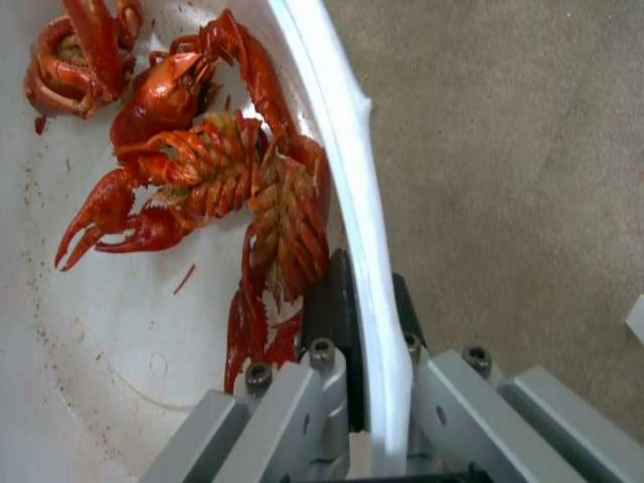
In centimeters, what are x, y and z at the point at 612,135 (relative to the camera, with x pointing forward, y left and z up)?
(57.0, -50.1, 14.1)

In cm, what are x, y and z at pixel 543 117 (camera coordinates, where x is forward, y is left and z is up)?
(59.9, -40.3, 17.2)

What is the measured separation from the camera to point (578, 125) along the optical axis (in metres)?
0.58

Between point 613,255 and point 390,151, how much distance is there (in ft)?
1.41

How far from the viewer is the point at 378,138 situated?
0.70m

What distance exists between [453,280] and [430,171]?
0.600 feet

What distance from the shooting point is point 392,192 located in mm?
716

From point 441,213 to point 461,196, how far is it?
4.8 cm

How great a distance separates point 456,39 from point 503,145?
17.6 cm

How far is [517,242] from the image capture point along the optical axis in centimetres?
65.0

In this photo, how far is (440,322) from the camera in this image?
731mm

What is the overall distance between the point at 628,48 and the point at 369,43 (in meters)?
0.43

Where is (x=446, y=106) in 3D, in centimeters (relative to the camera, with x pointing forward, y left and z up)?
(65.0, -24.4, 20.2)

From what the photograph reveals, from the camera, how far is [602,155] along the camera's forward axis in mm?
579

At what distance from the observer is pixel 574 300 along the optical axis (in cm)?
63.4

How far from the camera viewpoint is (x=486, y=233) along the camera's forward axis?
2.190ft

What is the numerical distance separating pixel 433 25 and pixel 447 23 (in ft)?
0.08

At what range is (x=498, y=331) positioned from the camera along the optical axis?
2.256ft
